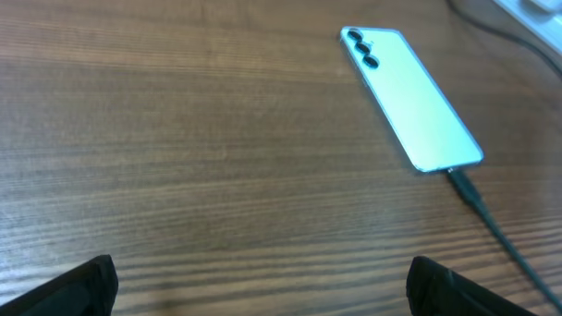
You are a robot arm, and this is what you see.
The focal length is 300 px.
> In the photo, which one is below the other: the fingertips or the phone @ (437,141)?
The fingertips
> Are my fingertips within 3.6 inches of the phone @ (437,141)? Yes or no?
No
